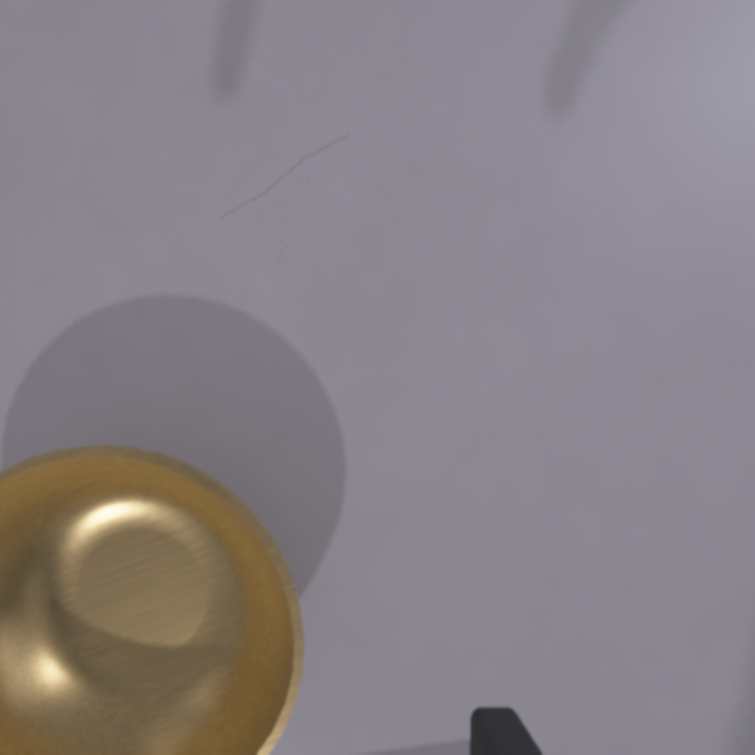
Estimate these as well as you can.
finger alignment to the surface at column 150, row 118: 0.04 m to the left, 0.14 m up
claw alignment to the surface at column 176, row 387: 0.03 m to the left, 0.05 m up
the surface at column 51, row 329 up/down from approach axis (gripper frame): 0.07 m up
the surface at column 51, row 329 lateral offset from the jaws: 0.07 m to the left
lateral gap from the jaws to the bowl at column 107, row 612: 0.06 m to the left
